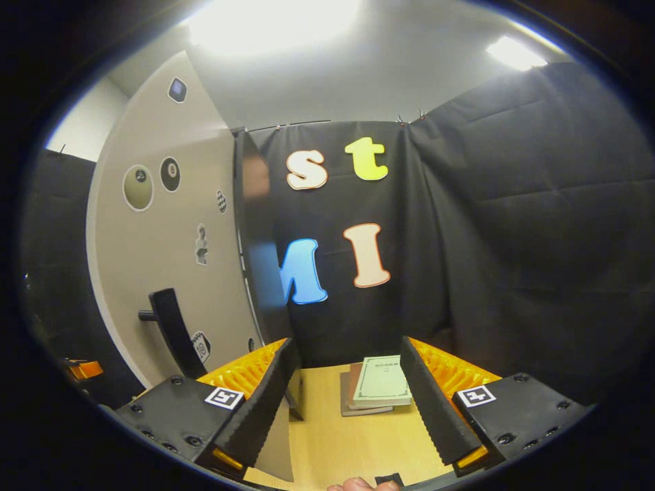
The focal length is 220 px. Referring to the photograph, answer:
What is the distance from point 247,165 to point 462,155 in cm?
83.4

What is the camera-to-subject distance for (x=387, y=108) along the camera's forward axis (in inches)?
43.57

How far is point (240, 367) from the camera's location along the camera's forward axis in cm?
9.8

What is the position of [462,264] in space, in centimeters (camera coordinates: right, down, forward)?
(53.0, 8.2, 73.4)

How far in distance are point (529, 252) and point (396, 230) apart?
61.1 cm

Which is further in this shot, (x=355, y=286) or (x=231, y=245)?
(x=355, y=286)

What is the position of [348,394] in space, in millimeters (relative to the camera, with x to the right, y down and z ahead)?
(56, 541, 542)

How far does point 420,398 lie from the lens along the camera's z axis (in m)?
0.080

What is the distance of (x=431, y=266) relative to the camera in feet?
2.863

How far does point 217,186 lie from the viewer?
0.314 meters

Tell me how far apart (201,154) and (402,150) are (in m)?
1.093

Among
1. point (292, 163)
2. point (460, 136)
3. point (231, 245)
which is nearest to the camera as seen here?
point (231, 245)

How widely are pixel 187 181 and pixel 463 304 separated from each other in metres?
0.939

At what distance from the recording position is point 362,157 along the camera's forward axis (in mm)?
1047

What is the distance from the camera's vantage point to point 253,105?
1.070 m

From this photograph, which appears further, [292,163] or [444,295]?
[292,163]

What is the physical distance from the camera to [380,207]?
997 millimetres
